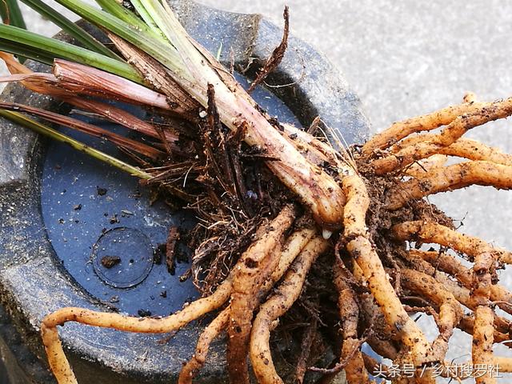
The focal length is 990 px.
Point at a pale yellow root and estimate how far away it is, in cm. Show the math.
Location: (378, 271)
Opposite edges: (344, 178), (426, 382)
Apparent size = sqrt((426 - 344)^2 + (382 - 178)^2) = 220 px
Real size ≈ 8.5 cm
Distance from the camera = focal length * real size / apparent size = 990 * 8.5 / 220 = 38.2 cm
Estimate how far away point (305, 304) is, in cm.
42.0
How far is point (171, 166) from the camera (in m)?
0.446
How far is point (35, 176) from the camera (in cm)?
45.6
